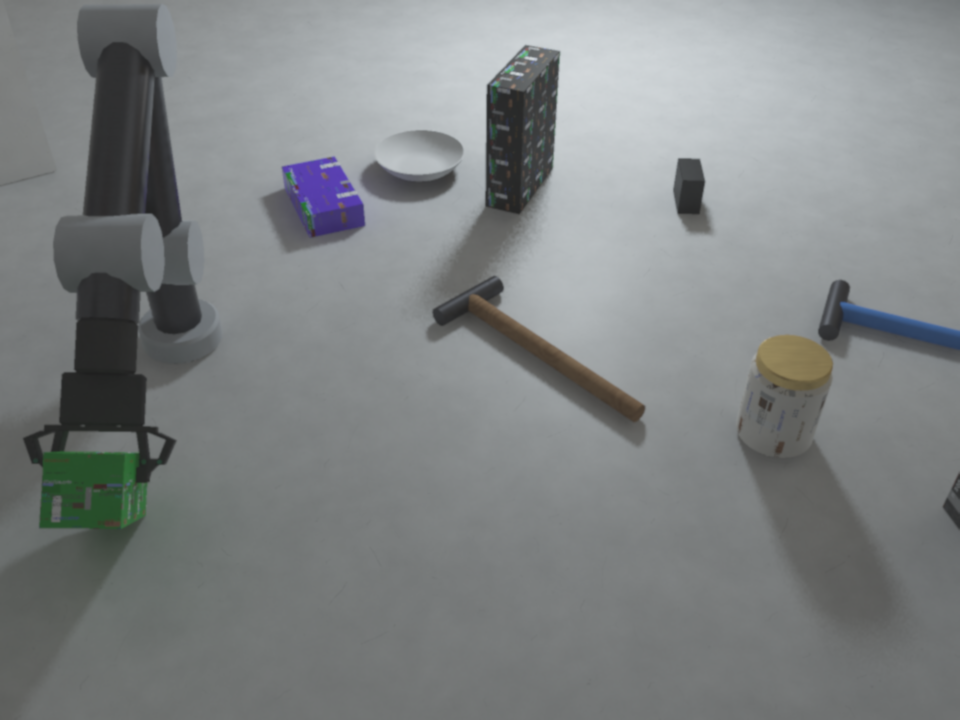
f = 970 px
**I'm trying to figure out how much farther back the bowl at (419, 154) is than the surface at (189, 322). Any idea?
A: 2.0 feet B: 1.4 feet C: 0.9 feet D: 0.6 feet**
B

**how far away is the hammer at (878, 320) from the camera in this shot
A: 2.5 feet B: 4.2 feet**
B

**the surface at (795, 423) further from lens than the box at (521, 127)
A: No B: Yes**
A

**Do you think the surface at (170, 499) or the surface at (238, 245) is closer to the camera?
A: the surface at (238, 245) B: the surface at (170, 499)**
B

**Tell me the distance from the viewpoint to the surface at (16, 419).
A: 7.9 feet B: 3.8 feet**
B

**In terms of distance from the camera, does the surface at (161, 352) exceed the surface at (846, 81)?
A: Yes B: No**
B

